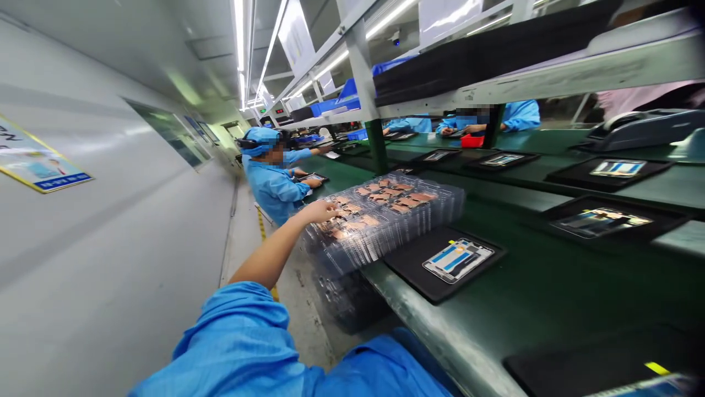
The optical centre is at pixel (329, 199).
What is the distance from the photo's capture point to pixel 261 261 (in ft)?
1.130

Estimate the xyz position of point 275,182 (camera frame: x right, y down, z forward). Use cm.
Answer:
(-28.2, -11.8, 90.9)

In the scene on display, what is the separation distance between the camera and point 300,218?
427mm

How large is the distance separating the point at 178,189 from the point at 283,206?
152.7cm

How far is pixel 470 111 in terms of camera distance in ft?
3.816

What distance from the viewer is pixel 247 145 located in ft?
2.910

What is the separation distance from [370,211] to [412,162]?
2.506 feet

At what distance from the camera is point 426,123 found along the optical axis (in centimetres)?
183.3

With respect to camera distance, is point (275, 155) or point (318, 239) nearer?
point (318, 239)

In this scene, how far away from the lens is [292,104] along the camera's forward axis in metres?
3.469

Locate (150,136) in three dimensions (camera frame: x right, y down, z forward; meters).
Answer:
(-1.982, -0.932, 1.934)

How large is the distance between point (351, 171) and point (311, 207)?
39.19 inches

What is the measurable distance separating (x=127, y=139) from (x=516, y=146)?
2.970 metres

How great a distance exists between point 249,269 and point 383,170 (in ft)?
2.189

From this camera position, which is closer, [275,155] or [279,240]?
[279,240]

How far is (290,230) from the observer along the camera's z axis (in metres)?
0.398

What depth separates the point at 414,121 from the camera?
1.758m

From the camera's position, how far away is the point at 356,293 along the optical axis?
32.39 inches

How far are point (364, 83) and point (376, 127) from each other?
0.556 ft

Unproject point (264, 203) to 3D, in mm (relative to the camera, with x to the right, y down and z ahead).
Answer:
(-385, 26, 1030)
